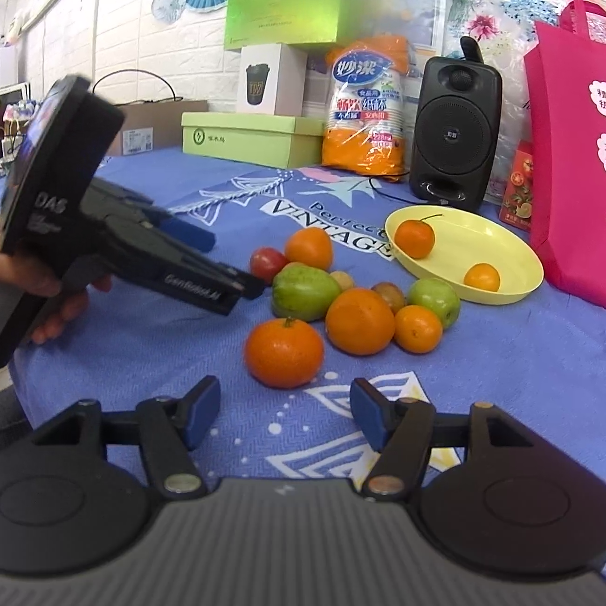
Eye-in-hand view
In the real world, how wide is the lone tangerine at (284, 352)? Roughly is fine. Approximately 4 cm.
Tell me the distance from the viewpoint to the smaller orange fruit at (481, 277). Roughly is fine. Looks like 27 cm.
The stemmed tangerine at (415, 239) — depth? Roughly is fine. Roughly 32 cm from the viewpoint.
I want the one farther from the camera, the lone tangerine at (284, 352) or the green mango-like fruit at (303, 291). The more distant is the green mango-like fruit.
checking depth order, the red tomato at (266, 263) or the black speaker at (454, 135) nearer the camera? Looks like the red tomato.
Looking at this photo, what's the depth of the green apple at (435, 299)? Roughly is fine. Approximately 23 cm.
